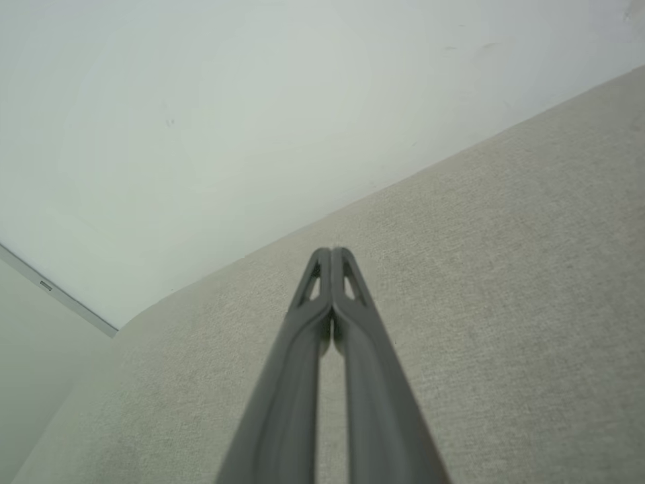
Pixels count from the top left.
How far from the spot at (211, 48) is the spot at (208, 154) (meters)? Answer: Roughly 0.20 meters in a straight line.
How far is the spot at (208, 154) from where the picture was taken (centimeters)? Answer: About 67 centimeters.
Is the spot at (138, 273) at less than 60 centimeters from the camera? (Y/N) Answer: N.
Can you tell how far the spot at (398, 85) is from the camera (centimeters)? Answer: Looks like 54 centimeters.
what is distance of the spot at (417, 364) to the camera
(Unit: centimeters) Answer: Its depth is about 23 centimeters.
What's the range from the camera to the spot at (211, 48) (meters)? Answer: 0.55 meters.
